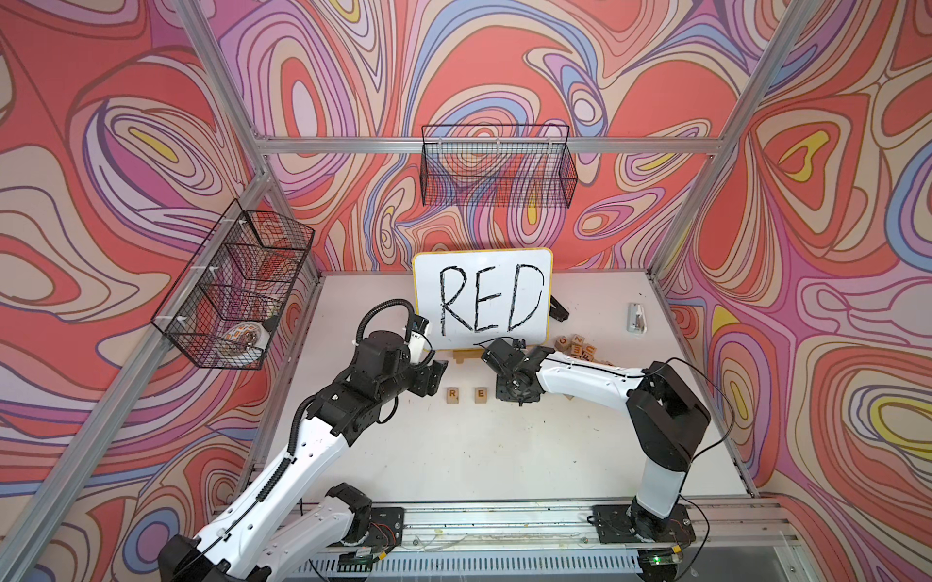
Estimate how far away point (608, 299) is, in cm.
114.3
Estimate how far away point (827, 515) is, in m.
0.67
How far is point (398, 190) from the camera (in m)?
1.03
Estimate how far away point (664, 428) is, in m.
0.47
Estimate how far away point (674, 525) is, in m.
0.74
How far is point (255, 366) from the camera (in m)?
0.69
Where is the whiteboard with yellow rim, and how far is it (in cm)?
(465, 299), 91.2 cm
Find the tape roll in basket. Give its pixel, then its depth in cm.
(244, 332), 74.3 cm
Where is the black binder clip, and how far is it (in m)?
(558, 311), 1.096 m
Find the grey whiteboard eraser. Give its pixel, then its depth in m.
(637, 314), 1.086 m
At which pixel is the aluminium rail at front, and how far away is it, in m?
(706, 528), 0.672 m
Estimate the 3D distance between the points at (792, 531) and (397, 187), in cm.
123.4
